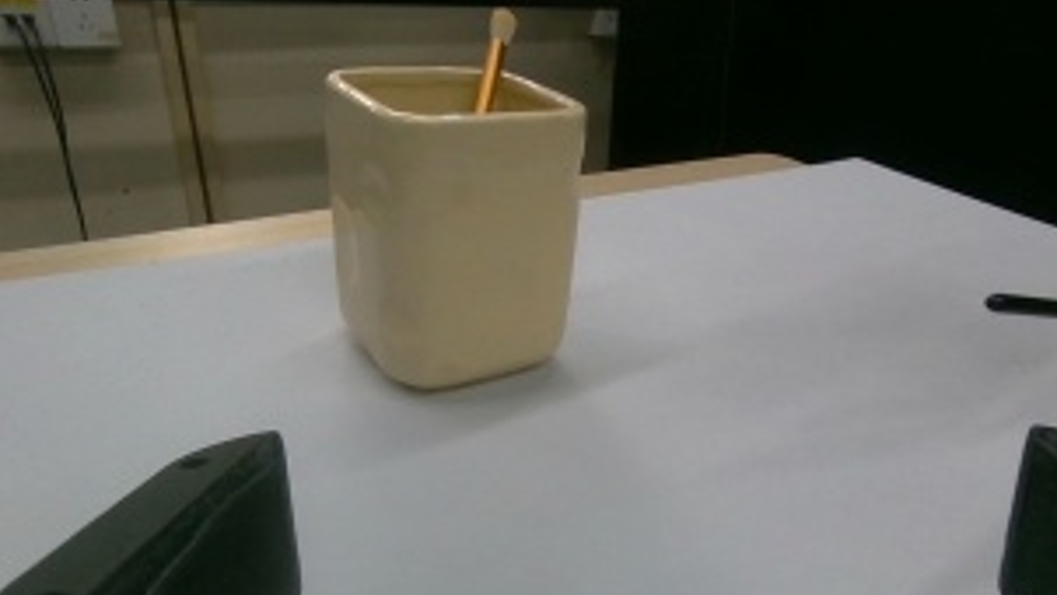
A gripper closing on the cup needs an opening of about 10 centimetres.
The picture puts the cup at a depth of 27 centimetres.
